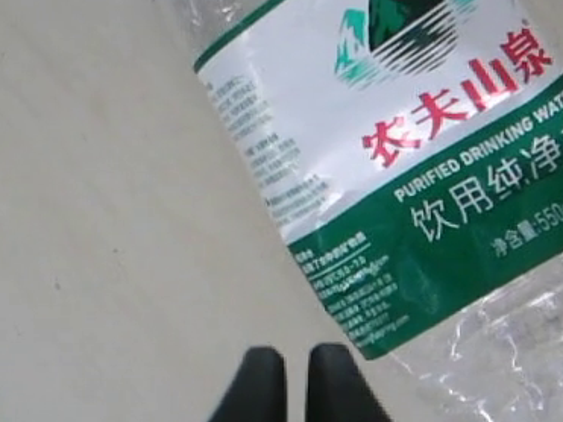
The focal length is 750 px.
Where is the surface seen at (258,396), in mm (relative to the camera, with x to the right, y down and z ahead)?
(-3, 24, 97)

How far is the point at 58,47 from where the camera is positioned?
0.234 meters

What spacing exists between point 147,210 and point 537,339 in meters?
0.123

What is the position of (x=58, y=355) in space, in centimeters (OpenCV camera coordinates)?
(-7.2, 4.7, 24.6)

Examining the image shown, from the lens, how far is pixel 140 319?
239 mm

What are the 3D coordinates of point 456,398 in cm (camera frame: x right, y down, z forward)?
(5.2, 5.6, 22.3)

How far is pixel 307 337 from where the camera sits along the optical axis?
0.230 m

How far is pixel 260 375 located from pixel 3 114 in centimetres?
16.9

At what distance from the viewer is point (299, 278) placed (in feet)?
0.751

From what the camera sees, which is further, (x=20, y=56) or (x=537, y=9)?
(x=20, y=56)

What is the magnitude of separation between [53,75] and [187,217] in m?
0.061

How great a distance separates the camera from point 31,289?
0.245 m

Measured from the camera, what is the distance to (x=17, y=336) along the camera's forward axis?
24.8 cm

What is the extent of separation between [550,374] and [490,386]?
0.056 feet

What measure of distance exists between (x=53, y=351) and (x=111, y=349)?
20mm

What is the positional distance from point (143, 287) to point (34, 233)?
0.040 meters

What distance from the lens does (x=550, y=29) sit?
20.6 cm

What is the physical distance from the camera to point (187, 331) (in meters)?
0.236

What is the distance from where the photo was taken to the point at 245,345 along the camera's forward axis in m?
0.234
